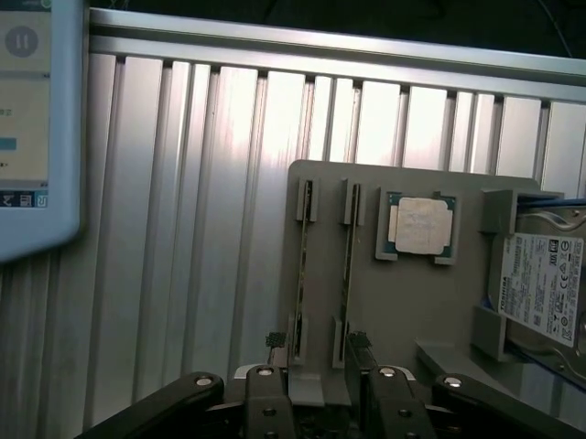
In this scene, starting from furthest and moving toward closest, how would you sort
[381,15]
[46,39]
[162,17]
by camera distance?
[381,15]
[162,17]
[46,39]

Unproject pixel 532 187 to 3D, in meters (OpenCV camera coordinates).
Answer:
(0.200, -0.031, 0.297)

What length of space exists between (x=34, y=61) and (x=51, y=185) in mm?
95

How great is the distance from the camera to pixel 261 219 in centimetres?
29.9

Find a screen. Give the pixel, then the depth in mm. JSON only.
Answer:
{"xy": [37, 128], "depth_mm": 267}

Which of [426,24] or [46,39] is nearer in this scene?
[46,39]

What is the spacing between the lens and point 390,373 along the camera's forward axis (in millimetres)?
104

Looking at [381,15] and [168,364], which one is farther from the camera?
[381,15]

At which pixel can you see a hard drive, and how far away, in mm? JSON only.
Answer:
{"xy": [545, 286], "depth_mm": 224}

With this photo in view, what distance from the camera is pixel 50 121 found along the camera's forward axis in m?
0.266

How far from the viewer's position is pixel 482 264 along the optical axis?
0.294 meters

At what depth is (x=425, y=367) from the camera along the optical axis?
0.294m

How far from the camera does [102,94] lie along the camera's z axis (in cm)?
29.7

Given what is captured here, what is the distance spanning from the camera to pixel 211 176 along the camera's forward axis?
299mm

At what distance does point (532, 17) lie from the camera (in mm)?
1119

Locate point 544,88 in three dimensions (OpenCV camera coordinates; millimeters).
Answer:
(213, -115, 301)

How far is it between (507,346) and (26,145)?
15.20 inches

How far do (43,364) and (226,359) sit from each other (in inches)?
6.14

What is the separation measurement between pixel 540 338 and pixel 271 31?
0.299 meters
